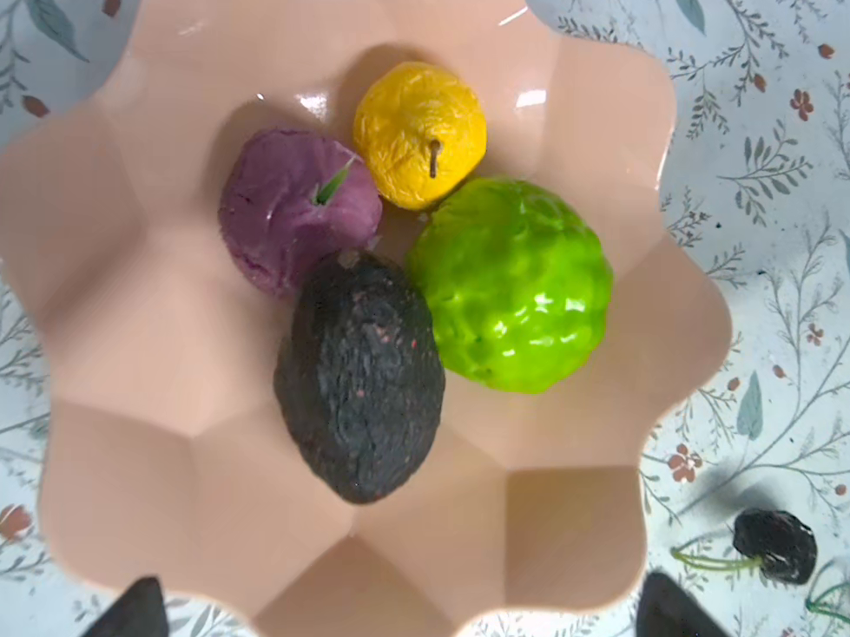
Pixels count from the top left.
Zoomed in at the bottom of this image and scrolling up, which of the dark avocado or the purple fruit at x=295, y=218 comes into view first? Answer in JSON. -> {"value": "the dark avocado"}
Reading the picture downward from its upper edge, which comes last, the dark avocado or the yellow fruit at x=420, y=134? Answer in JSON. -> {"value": "the dark avocado"}
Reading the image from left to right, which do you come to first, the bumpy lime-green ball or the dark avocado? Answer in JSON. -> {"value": "the dark avocado"}
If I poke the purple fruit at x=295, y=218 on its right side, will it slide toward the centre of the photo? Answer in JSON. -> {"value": "no"}
